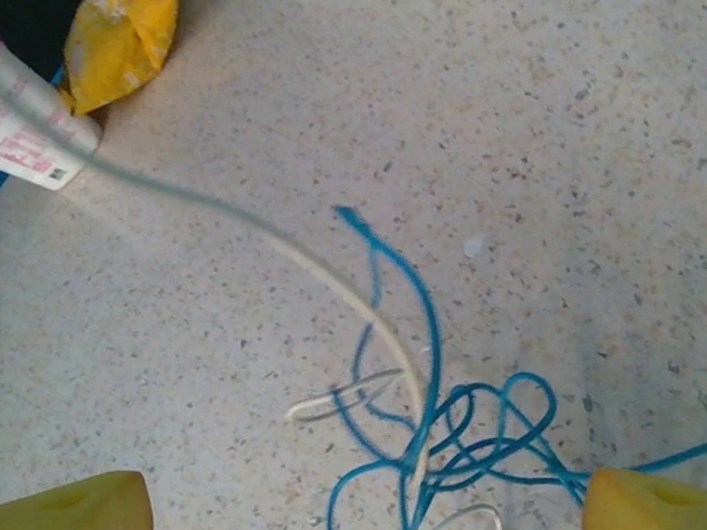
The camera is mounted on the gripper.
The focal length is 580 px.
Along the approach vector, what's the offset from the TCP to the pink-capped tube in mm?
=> 323 millimetres
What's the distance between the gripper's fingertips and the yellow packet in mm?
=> 408 millimetres
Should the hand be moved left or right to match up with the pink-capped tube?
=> Left
